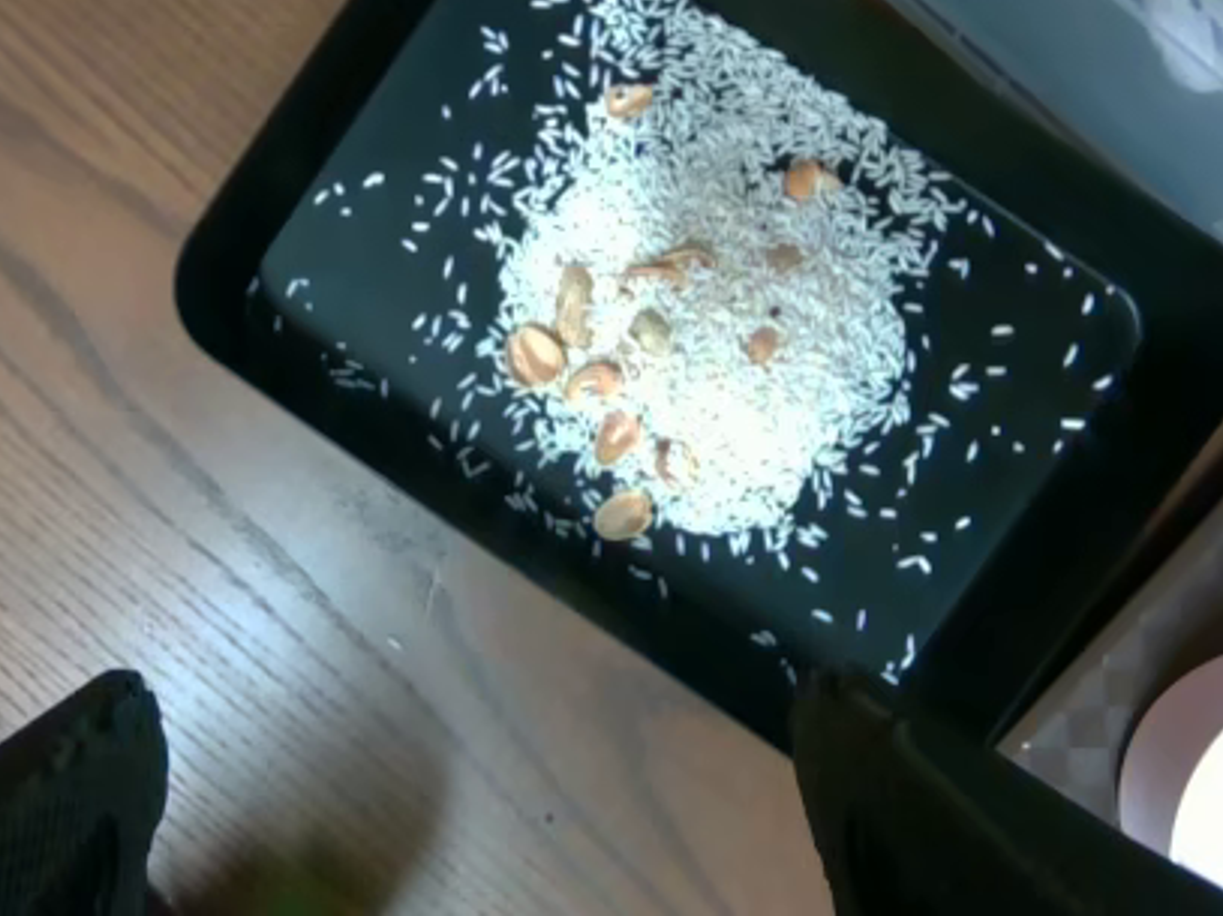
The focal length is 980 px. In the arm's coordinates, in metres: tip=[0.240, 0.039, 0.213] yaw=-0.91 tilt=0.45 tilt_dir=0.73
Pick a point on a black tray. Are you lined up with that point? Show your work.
Black tray: pixel (1032, 581)
Where the gripper would land: (486, 478)
Gap right in the picture ~ 0.167 m
Gap up in the picture ~ -0.027 m
Picture right, in the arm's axes = (cos(yaw), sin(yaw)) = (cos(-0.91), sin(-0.91)) = (0.614, -0.790)
Picture up, in the arm's axes = (-sin(yaw), cos(yaw)) = (0.790, 0.614)
Move = gap right * picture right + gap up * picture up = 0.167 * (0.614, -0.790) + (-0.027) * (0.790, 0.614) = (0.081, -0.149) m
Target = tip + move = (0.240, 0.039) + (0.081, -0.149) = (0.321, -0.110) m
Length of the move = sqrt(0.081**2 + (-0.149)**2) = 0.170 m
Lined up (within 0.02 m)? 0.170 >= 0.02, so no
